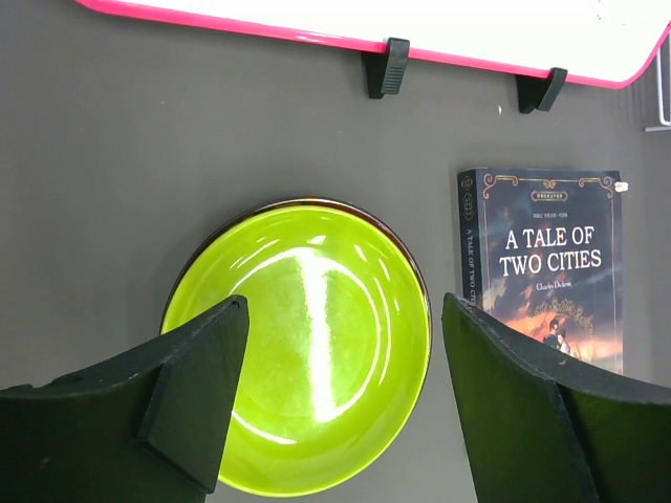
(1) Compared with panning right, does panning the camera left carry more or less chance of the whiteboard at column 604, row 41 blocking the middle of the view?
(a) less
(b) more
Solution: a
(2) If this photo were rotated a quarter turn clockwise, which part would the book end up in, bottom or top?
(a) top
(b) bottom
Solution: b
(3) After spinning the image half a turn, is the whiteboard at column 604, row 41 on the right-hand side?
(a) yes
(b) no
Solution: b
